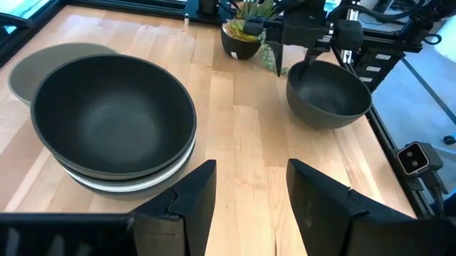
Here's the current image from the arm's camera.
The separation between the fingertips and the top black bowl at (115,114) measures 232 mm.
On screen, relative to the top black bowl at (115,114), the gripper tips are lower.
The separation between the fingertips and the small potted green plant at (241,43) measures 444 mm.
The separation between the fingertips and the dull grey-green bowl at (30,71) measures 396 mm.
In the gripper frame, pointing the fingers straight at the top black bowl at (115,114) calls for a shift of 152 mm to the left and 23 mm down.
